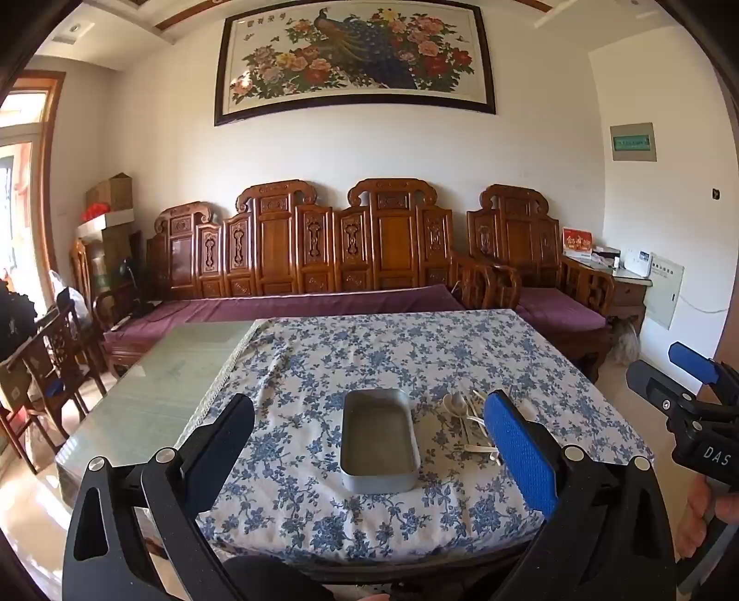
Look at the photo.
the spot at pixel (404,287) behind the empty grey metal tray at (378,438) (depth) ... 116 centimeters
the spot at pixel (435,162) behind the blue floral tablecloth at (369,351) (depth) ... 73 centimeters
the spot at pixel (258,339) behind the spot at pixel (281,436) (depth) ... 35 centimeters
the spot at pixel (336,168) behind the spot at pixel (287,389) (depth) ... 90 centimeters
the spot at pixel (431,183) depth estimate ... 158 centimeters
